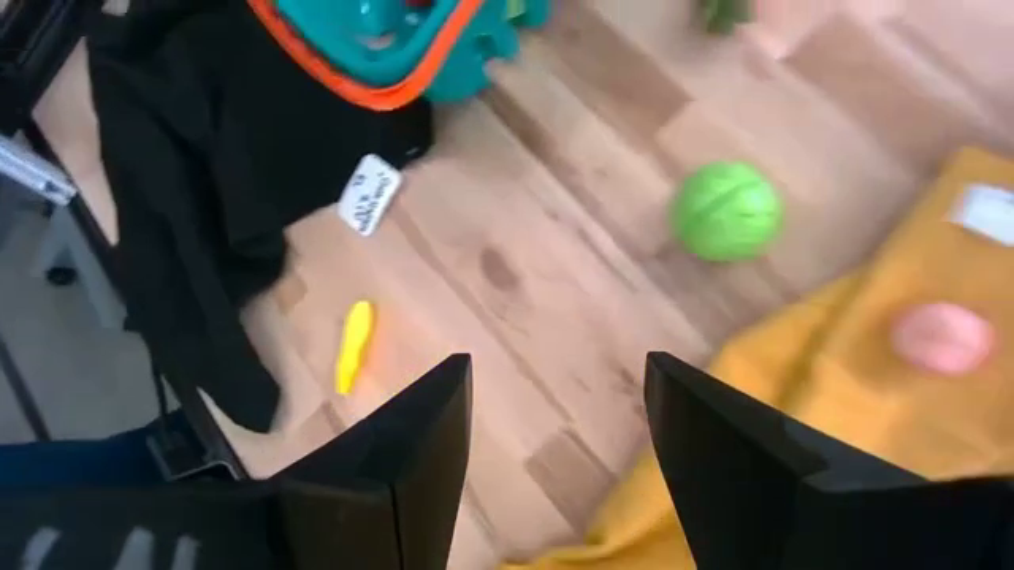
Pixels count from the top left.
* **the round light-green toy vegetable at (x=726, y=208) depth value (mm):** 246
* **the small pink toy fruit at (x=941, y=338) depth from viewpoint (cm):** 21.6
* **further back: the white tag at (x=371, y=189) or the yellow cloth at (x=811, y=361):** white tag
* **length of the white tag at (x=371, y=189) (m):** 0.051
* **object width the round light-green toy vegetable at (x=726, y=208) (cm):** 5.1
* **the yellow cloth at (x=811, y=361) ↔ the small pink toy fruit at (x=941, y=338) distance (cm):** 5.1
